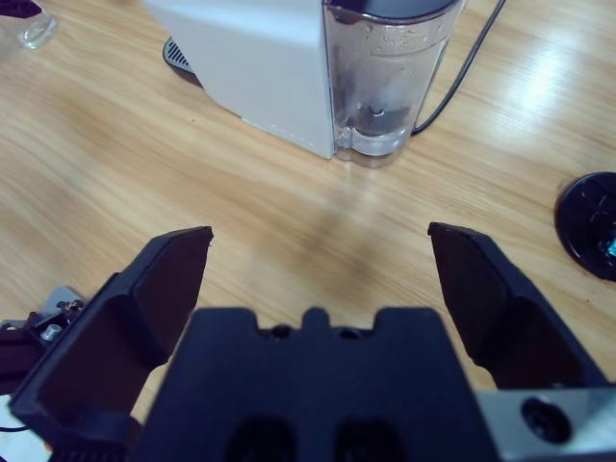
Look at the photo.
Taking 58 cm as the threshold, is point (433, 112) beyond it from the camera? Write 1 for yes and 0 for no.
0
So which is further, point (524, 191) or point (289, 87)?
point (524, 191)
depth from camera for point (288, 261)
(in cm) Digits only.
30
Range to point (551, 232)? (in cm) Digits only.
28
